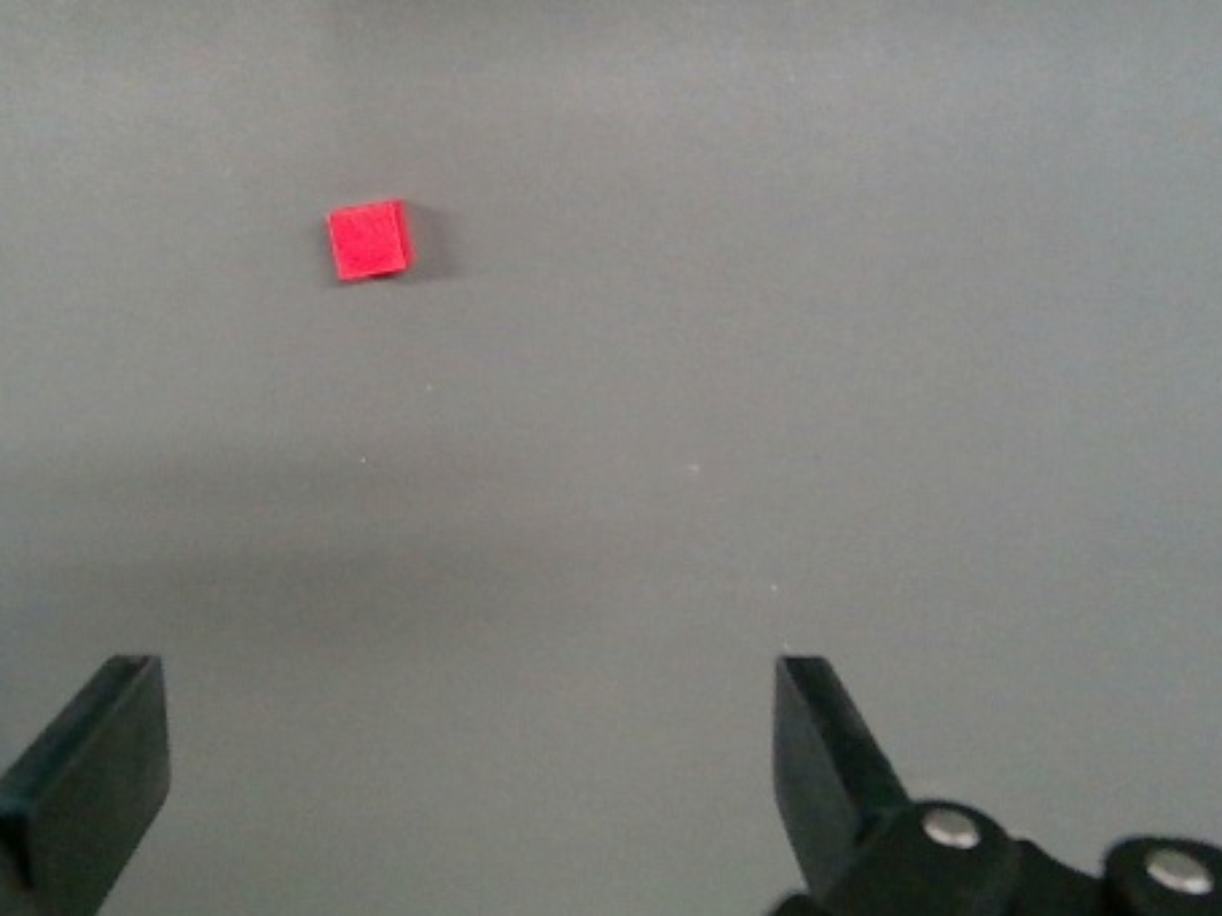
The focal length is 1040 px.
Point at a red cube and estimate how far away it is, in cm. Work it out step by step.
Location: (369, 232)
Opposite edges: (334, 248), (406, 234)
Apparent size = sqrt((406 - 334)^2 + (248 - 234)^2) = 73 px
Actual size ≈ 3.8 cm
Distance = focal length * actual size / apparent size = 1040 * 3.8 / 73 = 54.1 cm
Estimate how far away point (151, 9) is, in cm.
56.5
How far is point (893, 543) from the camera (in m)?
0.60
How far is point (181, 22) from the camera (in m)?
0.56
